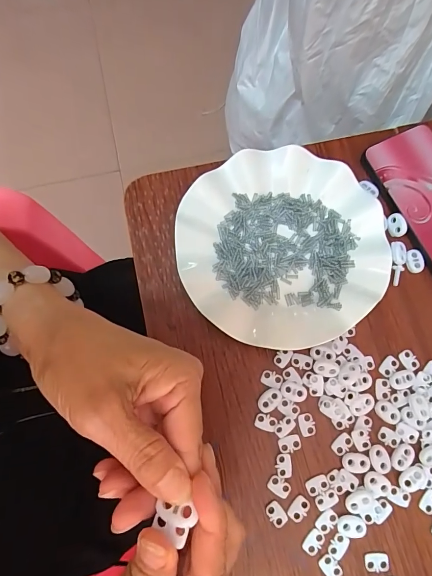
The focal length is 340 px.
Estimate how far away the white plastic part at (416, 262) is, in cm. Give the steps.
Edges: (415, 248), (415, 273)
Real size ≈ 2.4 cm
Size in pixels = 273 − 248 = 25 px
Depth = focal length × real size / size in pixels = 340 × 2.4 / 25 = 32.6 cm
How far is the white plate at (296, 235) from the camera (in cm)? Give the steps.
Edges: (175, 247), (390, 247)
Real size ≈ 19.6 cm
Size in pixels = 390 − 175 = 215 px
Depth = focal length × real size / size in pixels = 340 × 19.6 / 215 = 31.0 cm
